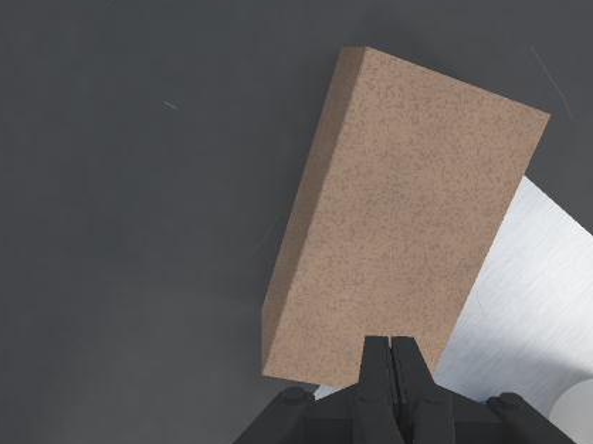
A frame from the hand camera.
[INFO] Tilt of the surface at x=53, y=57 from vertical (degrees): 90 degrees
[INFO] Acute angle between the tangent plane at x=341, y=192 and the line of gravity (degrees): 90 degrees
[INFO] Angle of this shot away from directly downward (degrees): 20 degrees
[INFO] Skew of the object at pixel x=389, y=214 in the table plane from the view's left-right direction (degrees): 74 degrees
